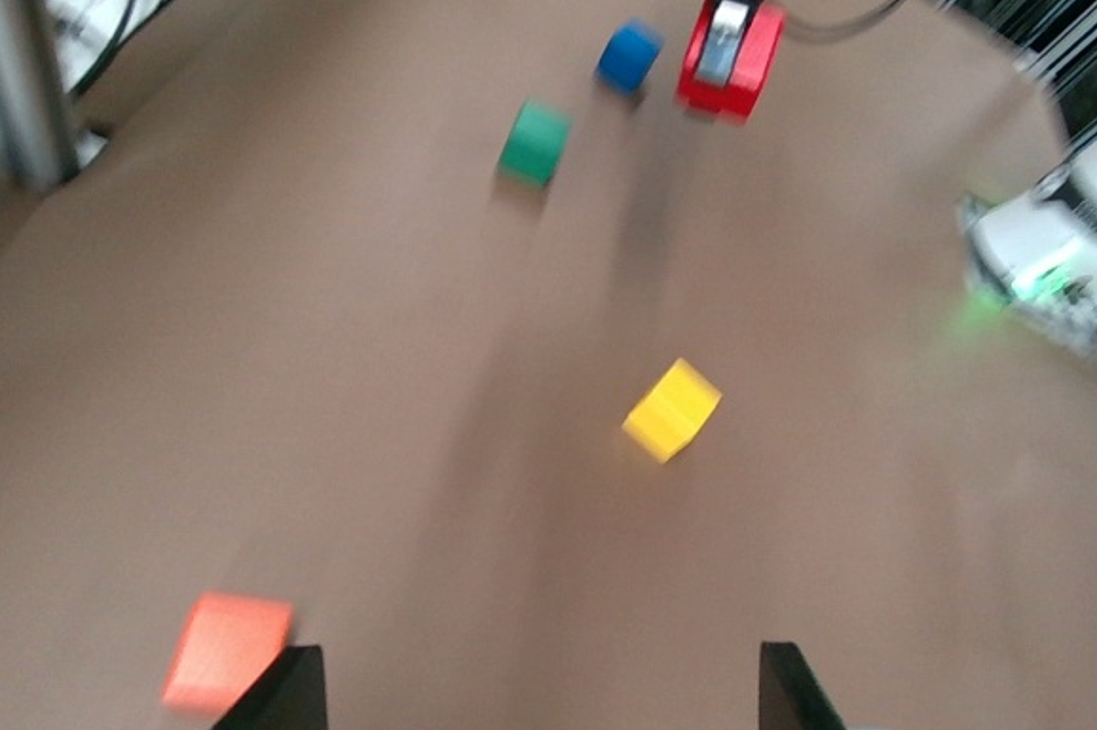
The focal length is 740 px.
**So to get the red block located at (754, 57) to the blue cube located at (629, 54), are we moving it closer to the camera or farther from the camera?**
Farther

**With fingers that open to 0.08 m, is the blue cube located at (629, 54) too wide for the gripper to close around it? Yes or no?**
No

